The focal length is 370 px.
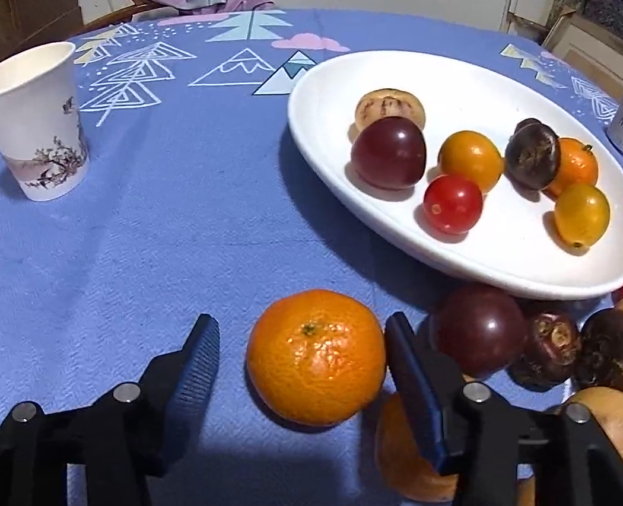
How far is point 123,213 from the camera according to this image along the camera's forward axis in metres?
0.180

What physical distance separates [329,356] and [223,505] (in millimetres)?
66

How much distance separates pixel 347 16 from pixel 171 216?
1.383 ft

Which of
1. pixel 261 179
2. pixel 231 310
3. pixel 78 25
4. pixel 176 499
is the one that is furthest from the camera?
pixel 78 25

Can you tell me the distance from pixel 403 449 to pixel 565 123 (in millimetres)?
301

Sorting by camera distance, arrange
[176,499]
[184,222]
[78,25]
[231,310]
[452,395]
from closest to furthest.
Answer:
[452,395], [176,499], [231,310], [184,222], [78,25]

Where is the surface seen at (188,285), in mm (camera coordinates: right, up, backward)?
(-55, -15, -157)

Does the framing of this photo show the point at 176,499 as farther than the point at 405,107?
No

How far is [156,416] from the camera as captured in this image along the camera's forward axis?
0.234ft

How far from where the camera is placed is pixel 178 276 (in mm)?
159

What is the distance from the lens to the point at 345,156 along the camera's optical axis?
21.1 centimetres

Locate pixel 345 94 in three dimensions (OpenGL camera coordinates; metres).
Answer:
(0.025, 0.115, -0.248)

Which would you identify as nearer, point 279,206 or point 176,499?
point 176,499

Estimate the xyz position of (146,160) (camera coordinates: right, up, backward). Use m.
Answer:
(-0.106, 0.059, -0.212)

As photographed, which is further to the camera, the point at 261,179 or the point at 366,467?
the point at 261,179

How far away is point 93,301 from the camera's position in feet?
0.470

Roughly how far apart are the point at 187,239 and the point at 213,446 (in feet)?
0.328

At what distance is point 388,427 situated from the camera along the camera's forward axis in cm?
10.3

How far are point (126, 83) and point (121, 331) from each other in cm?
26.3

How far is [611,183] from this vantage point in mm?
205

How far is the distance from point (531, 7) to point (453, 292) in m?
1.648

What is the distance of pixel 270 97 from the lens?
10.76 inches

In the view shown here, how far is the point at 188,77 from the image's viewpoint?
29.4cm
